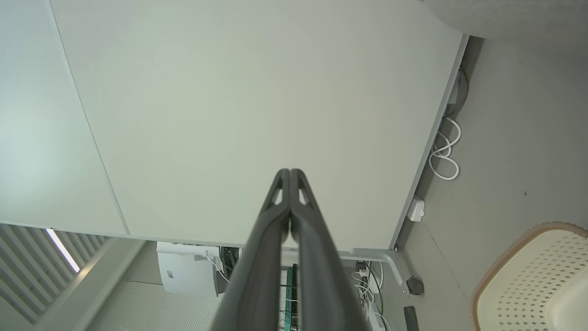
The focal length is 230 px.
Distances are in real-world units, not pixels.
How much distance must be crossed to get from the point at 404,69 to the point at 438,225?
0.548 meters

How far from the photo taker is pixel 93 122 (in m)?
0.744

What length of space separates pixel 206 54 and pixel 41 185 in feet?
3.071

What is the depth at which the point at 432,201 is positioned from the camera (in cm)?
82.4

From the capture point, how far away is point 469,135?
2.165 ft

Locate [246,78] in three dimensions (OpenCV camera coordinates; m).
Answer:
(-0.132, -0.255, 0.663)

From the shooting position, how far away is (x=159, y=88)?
0.683 metres

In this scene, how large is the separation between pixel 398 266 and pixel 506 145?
0.622m

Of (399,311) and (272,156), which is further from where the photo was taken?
(399,311)

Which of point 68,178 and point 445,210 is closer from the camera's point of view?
point 445,210

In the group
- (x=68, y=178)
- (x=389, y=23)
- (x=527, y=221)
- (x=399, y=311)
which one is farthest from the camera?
(x=399, y=311)

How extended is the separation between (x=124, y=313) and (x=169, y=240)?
1.818 m

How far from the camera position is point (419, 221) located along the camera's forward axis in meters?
0.909

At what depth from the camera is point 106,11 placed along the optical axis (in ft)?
1.899

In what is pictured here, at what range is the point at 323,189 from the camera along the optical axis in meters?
0.852

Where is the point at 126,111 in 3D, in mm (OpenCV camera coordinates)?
(-535, -175, 719)

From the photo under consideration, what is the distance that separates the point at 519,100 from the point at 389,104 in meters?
0.303

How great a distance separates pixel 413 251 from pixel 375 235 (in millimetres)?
168

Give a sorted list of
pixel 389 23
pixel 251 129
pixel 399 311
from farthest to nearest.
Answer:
pixel 399 311
pixel 251 129
pixel 389 23

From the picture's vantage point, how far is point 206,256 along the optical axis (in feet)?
4.531

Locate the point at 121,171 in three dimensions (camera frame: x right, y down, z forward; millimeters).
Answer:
(-642, 24, 835)

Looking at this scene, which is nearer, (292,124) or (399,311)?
(292,124)

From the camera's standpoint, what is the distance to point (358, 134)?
740mm
